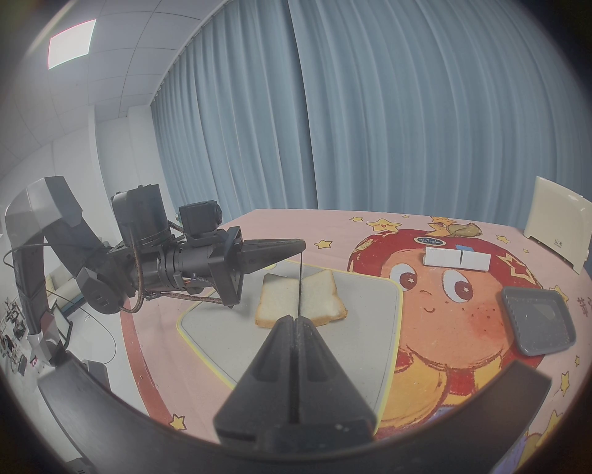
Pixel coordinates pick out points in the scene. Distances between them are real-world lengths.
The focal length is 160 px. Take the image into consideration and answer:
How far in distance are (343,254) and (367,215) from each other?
0.718ft

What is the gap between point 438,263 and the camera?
0.196 meters

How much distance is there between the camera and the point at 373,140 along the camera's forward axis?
2.520 ft

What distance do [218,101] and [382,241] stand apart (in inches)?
67.55

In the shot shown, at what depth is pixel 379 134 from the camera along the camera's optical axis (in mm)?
713

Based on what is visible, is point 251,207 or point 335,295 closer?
point 335,295

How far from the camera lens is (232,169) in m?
1.410

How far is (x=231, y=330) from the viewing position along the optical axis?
163 millimetres

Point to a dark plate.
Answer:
(537,319)

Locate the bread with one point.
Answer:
[281, 301]

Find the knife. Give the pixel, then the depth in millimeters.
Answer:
(300,280), 213 millimeters

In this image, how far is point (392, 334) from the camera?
0.128m

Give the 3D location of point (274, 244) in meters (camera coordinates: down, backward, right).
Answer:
(0.009, -0.171, -0.024)

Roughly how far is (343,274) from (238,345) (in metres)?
0.164

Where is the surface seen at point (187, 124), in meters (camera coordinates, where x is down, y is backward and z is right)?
(-1.353, -1.469, -1.313)

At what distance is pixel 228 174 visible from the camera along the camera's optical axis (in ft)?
4.798

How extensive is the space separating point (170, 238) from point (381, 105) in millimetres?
1005

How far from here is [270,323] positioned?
0.511 feet

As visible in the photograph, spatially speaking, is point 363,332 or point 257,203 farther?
point 257,203

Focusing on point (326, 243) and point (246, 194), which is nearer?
point (326, 243)
